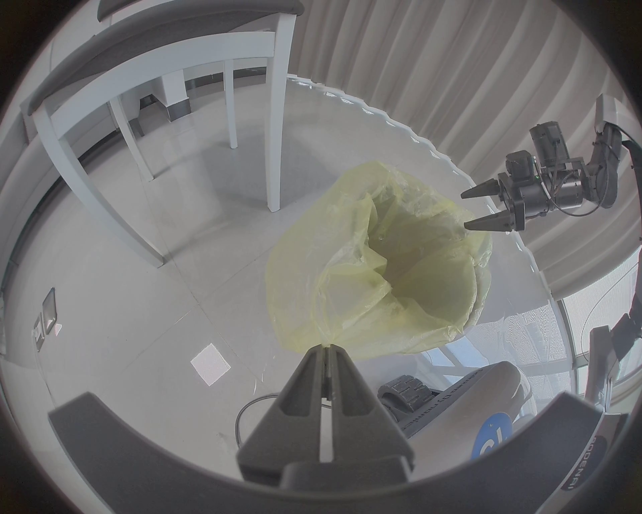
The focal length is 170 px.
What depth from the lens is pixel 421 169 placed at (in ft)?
2.547

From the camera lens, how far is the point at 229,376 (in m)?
0.272

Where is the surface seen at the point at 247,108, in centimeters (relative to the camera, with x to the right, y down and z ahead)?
(-41.0, -83.9, 73.9)

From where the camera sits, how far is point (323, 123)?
30.76 inches

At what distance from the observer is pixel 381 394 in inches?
11.35

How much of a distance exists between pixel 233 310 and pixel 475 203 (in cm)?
128.0

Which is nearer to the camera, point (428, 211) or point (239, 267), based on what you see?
point (428, 211)

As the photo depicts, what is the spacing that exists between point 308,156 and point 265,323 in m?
0.589

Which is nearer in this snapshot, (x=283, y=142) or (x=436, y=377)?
(x=436, y=377)

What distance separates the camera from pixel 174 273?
0.328 meters

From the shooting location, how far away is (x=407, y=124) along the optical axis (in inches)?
39.40

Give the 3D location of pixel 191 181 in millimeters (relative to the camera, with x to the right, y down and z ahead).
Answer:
(-411, -243, 447)

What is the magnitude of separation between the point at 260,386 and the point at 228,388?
64 millimetres

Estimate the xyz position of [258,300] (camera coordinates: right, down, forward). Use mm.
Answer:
(-132, 89, 350)

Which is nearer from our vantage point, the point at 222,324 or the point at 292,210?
the point at 222,324

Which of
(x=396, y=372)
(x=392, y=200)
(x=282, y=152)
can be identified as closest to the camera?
(x=392, y=200)

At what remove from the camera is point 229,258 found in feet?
1.229

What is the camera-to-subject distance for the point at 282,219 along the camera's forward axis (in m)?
0.450

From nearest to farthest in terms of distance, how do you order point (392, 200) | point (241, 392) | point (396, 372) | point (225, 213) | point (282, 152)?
1. point (392, 200)
2. point (241, 392)
3. point (396, 372)
4. point (225, 213)
5. point (282, 152)

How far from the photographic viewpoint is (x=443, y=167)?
88.4 cm

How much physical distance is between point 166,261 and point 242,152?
1.520 ft

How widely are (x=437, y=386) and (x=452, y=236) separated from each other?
398mm

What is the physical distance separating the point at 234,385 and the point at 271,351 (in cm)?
10.3
